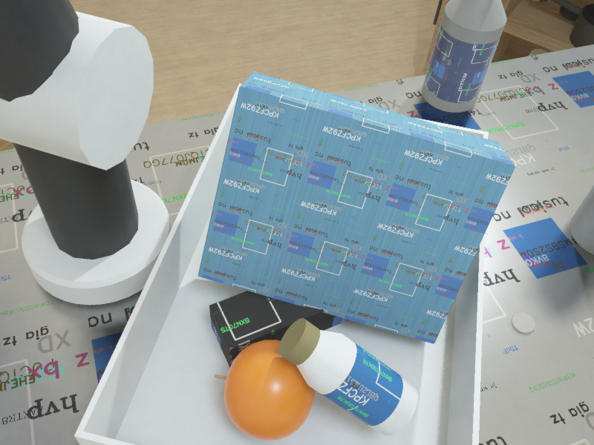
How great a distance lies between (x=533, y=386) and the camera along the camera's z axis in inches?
19.97

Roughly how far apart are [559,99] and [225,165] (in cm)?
51.3

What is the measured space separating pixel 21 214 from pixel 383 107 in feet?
1.40

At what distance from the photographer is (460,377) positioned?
1.541 feet

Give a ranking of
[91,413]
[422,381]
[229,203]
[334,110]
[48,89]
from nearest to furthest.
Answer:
[48,89] → [91,413] → [334,110] → [229,203] → [422,381]

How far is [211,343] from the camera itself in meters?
0.51

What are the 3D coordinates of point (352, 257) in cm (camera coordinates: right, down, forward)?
(4.4, 2.8, 47.0)

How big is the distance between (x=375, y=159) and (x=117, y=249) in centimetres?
24.4

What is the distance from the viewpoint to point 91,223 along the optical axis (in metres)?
0.48

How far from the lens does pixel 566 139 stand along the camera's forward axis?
28.01 inches

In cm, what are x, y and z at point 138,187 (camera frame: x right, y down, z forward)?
(-15.4, -3.4, 57.4)

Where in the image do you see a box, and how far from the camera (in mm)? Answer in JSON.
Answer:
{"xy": [350, 207], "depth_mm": 452}

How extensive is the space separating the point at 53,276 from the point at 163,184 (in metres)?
0.16

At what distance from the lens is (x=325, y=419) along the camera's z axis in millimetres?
474

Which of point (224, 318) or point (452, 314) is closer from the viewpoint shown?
point (224, 318)

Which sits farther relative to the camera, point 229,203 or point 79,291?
point 79,291

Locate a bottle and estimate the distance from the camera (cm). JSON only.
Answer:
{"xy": [350, 377], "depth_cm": 40.4}

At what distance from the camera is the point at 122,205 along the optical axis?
0.50 meters

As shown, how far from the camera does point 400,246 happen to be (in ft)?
1.51

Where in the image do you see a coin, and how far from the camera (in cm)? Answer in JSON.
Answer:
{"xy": [523, 322], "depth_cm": 54.4}
